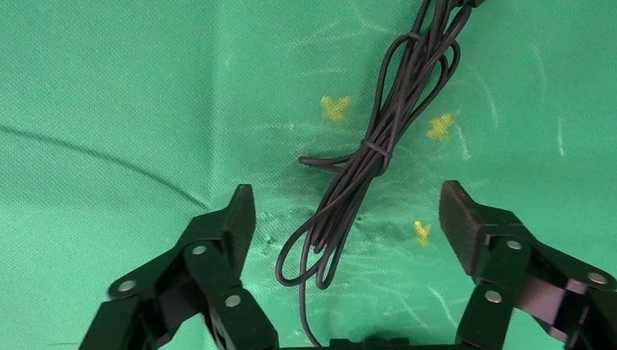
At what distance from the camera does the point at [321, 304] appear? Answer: approximately 20.4 cm
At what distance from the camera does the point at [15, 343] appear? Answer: approximately 19.6 cm
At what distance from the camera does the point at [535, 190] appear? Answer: approximately 19.4 cm
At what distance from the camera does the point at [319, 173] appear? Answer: approximately 18.4 cm
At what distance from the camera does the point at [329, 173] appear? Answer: approximately 18.5 cm
